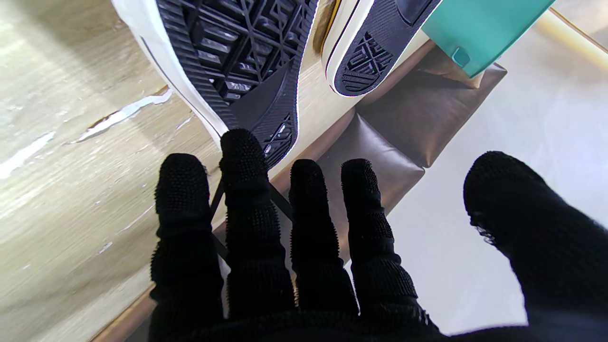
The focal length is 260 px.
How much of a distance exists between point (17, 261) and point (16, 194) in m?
0.071

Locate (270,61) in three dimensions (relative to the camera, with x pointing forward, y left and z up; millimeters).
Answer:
(129, 20, 53)

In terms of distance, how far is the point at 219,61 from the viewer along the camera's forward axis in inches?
4.17

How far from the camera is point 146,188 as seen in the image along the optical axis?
22.4 cm

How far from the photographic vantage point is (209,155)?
0.269m

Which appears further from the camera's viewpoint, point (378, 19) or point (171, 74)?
point (378, 19)

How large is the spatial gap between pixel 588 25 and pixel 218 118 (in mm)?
1067

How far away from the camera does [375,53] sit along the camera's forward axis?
0.234 m

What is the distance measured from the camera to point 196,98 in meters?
0.114

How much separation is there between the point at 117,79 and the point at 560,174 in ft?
2.590

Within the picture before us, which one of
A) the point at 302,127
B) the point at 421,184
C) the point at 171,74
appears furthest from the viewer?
the point at 421,184

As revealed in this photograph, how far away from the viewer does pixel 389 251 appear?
0.365 ft

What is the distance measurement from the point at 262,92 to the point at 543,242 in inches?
5.17

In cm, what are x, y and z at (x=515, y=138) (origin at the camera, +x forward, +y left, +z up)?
(59.5, -47.3, 6.9)

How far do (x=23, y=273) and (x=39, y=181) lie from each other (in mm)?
99

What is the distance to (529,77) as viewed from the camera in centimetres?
65.6

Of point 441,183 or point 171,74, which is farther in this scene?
point 441,183

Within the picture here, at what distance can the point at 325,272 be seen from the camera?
10.5 cm

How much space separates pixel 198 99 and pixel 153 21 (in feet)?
0.125

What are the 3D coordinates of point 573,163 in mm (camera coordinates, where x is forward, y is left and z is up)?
(577, -594, 11)

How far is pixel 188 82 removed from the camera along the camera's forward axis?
102 mm

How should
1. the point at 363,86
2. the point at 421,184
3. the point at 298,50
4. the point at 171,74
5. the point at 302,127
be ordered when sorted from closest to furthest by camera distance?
the point at 171,74 < the point at 298,50 < the point at 363,86 < the point at 302,127 < the point at 421,184

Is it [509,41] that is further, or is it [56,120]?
[509,41]
